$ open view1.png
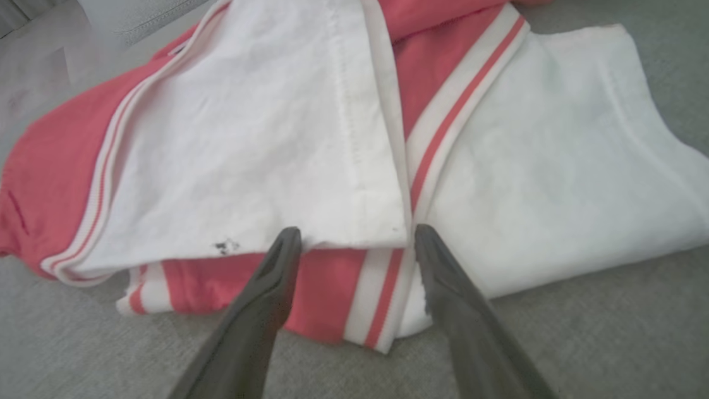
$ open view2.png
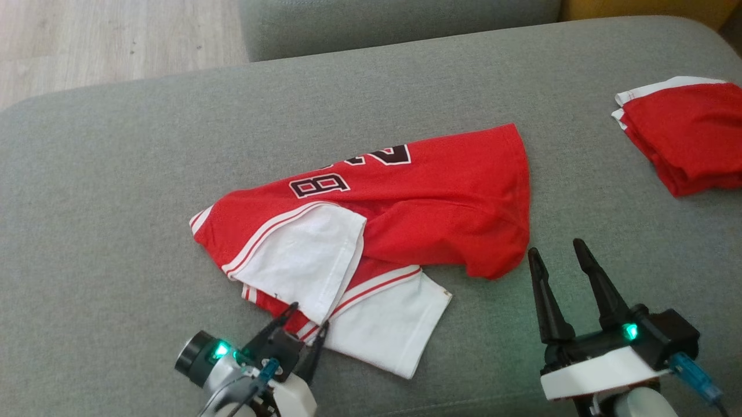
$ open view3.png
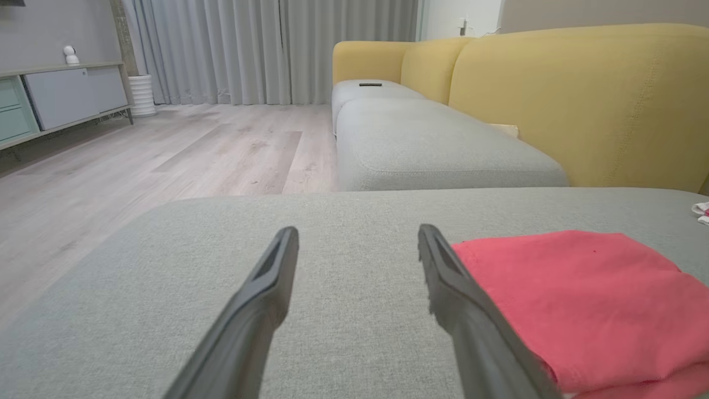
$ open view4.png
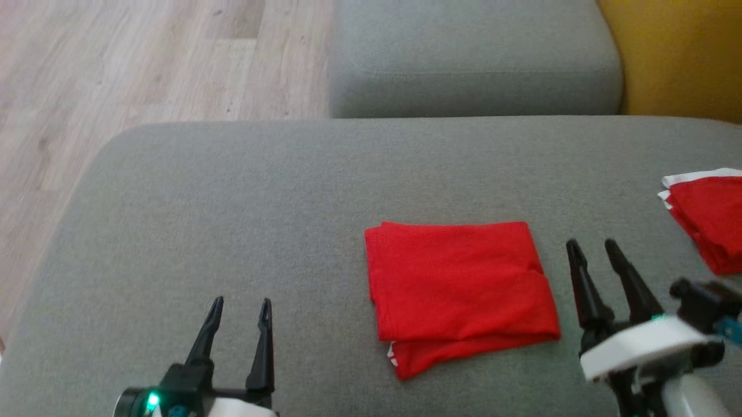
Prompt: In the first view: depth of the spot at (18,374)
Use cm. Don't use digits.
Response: Eleven centimetres.

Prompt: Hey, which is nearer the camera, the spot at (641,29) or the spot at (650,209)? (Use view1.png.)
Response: The spot at (650,209).

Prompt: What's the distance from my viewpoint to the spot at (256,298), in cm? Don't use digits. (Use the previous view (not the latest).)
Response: Seven centimetres.

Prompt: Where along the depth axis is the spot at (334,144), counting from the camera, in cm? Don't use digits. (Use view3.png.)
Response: Two hundred sixteen centimetres.

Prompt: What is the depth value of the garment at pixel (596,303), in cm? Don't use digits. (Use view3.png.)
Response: Twenty-four centimetres.

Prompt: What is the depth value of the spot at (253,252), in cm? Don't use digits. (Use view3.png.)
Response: Thirty-four centimetres.

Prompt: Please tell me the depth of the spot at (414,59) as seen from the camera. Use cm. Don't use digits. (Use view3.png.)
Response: Two hundred thirty-eight centimetres.

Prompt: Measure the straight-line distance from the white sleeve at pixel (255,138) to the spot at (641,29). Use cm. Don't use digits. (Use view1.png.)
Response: Nineteen centimetres.

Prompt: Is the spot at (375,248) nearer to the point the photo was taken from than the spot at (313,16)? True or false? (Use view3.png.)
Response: True.

